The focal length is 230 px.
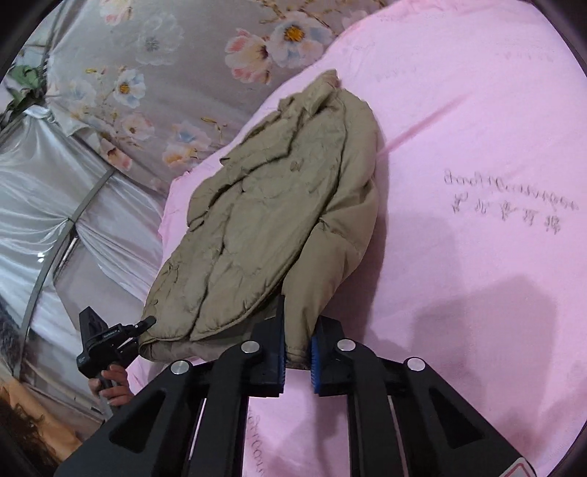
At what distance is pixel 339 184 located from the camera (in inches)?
6.21

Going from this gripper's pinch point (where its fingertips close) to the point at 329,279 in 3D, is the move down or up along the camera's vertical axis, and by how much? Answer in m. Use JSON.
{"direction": "up", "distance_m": 0.019}

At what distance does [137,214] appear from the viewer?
823mm

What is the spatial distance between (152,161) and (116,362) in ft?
3.056

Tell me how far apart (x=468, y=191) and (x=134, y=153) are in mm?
1174

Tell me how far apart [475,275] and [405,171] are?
0.323 ft

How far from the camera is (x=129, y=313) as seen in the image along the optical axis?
2.187 feet

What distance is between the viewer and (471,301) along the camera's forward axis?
85 mm

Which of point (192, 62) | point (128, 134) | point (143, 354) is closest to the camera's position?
point (143, 354)

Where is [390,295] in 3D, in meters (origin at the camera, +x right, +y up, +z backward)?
(0.055, -0.029, -0.122)

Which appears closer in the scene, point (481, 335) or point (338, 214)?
point (481, 335)

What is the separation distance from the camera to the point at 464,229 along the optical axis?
10.4cm

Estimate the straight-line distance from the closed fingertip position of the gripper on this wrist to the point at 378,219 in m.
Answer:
0.085

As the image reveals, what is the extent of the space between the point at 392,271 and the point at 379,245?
0.022m

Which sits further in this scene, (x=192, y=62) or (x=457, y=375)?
(x=192, y=62)

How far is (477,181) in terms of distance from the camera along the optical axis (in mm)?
106

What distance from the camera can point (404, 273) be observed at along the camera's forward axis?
122 mm

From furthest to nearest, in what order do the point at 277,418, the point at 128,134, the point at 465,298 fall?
the point at 128,134 > the point at 277,418 > the point at 465,298

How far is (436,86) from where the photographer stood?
16.4 centimetres

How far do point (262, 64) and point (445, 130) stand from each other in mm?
723

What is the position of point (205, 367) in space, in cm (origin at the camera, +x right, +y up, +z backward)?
(-3.4, -4.5, -7.2)

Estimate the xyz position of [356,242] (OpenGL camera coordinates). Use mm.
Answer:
(36, 2, -129)

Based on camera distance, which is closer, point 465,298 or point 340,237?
point 465,298

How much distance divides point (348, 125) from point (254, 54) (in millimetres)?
646

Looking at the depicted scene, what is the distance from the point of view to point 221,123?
77.4cm

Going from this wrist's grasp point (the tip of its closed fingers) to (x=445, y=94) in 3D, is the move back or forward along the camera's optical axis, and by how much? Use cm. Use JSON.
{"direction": "forward", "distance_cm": 2.0}

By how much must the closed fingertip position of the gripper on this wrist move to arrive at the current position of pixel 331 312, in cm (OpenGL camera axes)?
(2.3, -0.8, -1.8)
